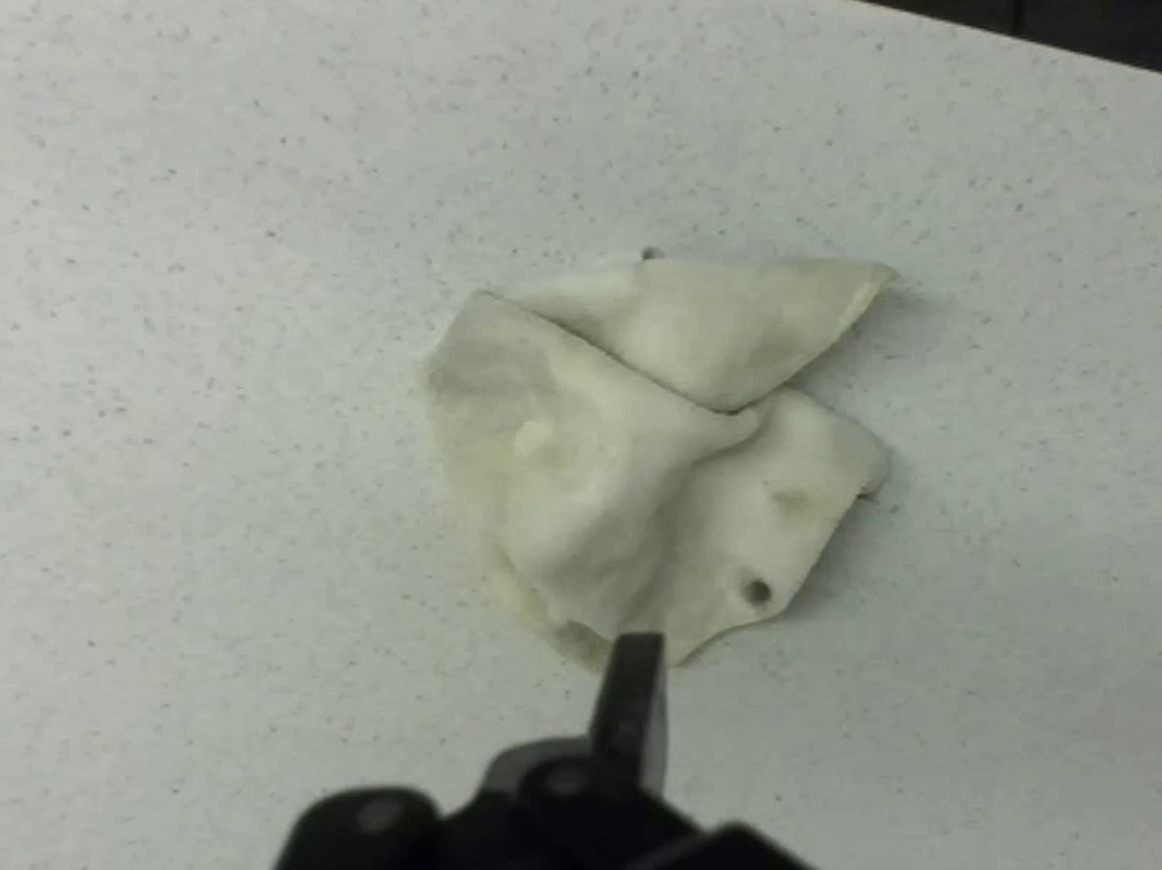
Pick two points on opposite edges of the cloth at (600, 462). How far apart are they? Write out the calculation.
Real span ≈ 16.2 cm
Edge pixels: (444, 461), (886, 465)
Span in pixels = √((886 − 444)² + (465 − 461)²) = 442 px
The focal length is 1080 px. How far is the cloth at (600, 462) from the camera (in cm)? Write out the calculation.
Distance = focal length × real span / span in pixels = 1080 × 16.2 / 442 = 39.6 cm
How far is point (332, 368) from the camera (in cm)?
38.5
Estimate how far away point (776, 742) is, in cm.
45.7
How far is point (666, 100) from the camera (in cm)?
36.6
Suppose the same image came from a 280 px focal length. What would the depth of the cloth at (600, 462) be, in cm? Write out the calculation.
Distance = focal length × real span / span in pixels = 280 × 16.2 / 442 = 10.3 cm
